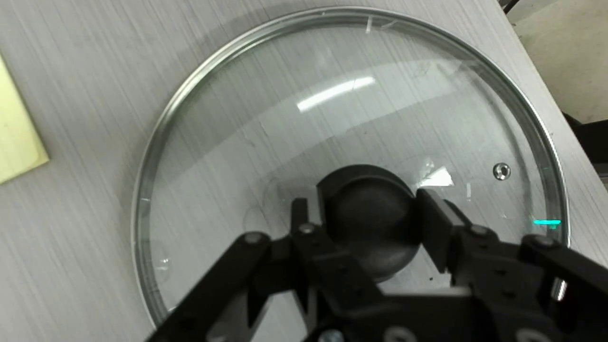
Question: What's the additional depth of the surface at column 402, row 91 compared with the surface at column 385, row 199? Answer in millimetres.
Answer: 64

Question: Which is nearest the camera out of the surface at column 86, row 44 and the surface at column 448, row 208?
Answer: surface at column 448, row 208

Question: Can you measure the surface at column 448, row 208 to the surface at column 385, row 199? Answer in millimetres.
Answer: 27

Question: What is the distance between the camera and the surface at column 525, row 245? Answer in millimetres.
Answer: 119

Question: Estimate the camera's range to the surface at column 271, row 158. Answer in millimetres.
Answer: 218

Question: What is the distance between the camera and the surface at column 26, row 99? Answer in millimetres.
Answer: 216

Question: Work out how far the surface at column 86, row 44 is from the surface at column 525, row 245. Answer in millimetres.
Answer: 257

